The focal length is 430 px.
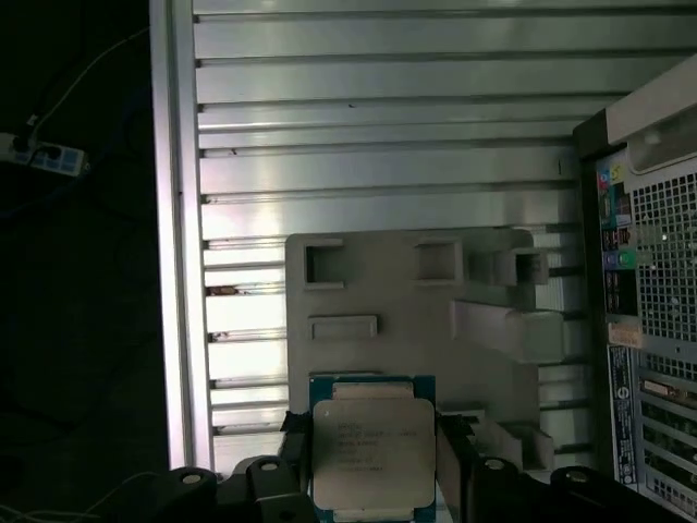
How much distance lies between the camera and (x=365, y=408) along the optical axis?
14.5 cm

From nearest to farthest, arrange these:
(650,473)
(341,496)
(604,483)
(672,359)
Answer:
(604,483) < (341,496) < (672,359) < (650,473)

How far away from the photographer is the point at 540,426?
1.252ft

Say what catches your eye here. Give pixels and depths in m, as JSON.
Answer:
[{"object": "grey tray", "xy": [403, 295], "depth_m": 0.371}, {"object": "computer case", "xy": [644, 326], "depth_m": 0.325}, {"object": "cpu", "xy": [371, 453], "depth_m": 0.143}]

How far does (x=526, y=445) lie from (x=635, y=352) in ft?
0.391

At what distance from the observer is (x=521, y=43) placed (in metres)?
0.388

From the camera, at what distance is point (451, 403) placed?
0.371 metres

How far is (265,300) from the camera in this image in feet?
1.216

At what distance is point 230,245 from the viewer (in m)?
0.372

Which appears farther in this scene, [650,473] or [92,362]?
[92,362]

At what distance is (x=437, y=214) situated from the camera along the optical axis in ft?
1.245

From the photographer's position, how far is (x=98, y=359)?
3.775 ft

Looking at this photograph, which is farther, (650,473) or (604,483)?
(650,473)

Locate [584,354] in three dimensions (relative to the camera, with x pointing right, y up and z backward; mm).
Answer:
(211, -79, -383)

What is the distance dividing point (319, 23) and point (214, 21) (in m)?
0.093

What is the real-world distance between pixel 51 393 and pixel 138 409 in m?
0.237

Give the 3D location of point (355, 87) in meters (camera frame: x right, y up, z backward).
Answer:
(0.006, 0.158, -0.379)

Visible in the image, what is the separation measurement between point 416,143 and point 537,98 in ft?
0.392
